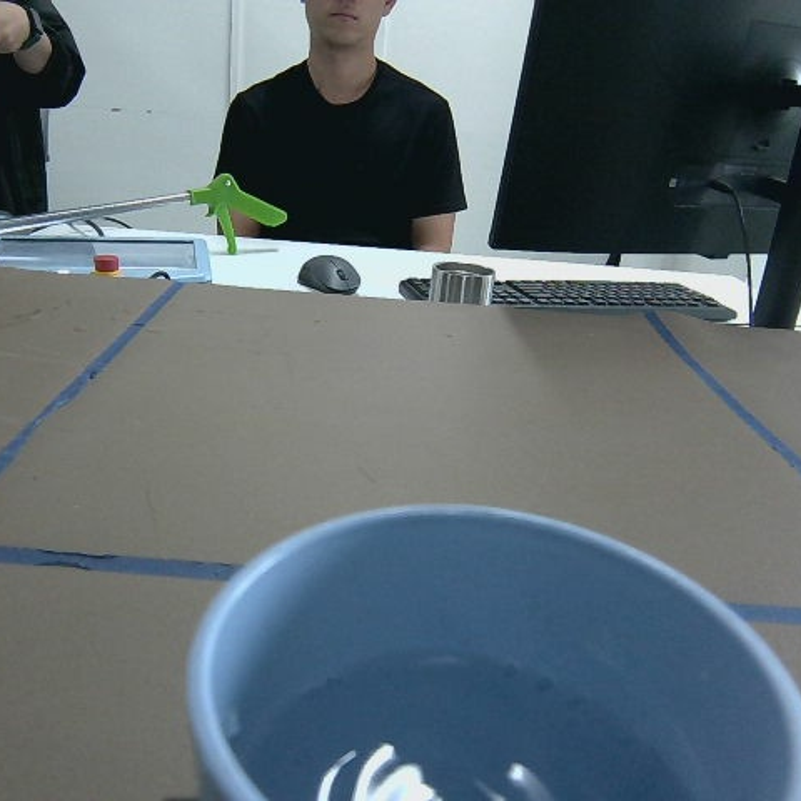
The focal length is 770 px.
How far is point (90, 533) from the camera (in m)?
0.310
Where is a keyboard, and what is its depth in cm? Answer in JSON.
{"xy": [578, 296], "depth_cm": 105.0}
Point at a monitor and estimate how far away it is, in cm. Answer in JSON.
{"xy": [656, 107], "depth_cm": 69.1}
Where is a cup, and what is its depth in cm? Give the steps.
Position in the image: (456, 282)
Edges: (431, 281), (493, 285)
Apparent span = √((493 − 431)² + (285 − 281)²) = 62 px
Physical span ≈ 5.5 cm
Depth = focal length × physical span ÷ apparent span = 770 × 5.5 ÷ 62 = 68.3 cm
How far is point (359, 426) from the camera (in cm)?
42.4
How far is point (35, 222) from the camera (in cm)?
108.9
